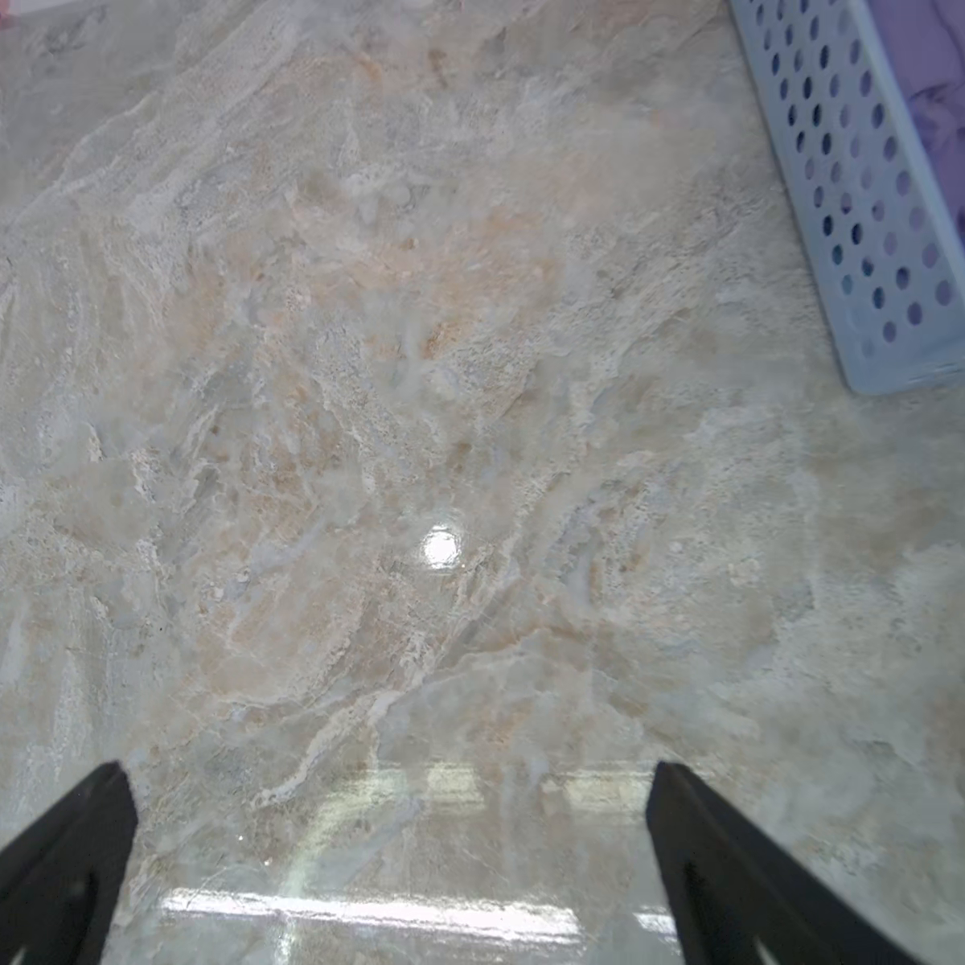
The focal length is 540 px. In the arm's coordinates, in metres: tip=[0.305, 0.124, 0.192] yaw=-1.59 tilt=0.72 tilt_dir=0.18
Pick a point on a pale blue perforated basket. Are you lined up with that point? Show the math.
Pale blue perforated basket: at (917, 330)
Going straight down, the gripper lands at: (470, 683)
Gap right in the image: about 0.180 m
Gap up in the image: about 0.132 m
Image right, in the arm's axes = (cos(yaw), sin(yaw)) = (cos(-1.59), sin(-1.59)) = (-0.019, -1.000)
Image up, in the arm's axes = (-sin(yaw), cos(yaw)) = (1.000, -0.019)
Move = gap right * image right + gap up * image up = 0.180 * (-0.019, -1.000) + 0.132 * (1.000, -0.019) = (0.129, -0.183) m
Target = tip + move = (0.305, 0.124) + (0.129, -0.183) = (0.434, -0.059) m
Length of the move = sqrt(0.129^2 + (-0.183)^2) = 0.224 m
Lined up (within 0.02 m)? 0.224 >= 0.02, so no
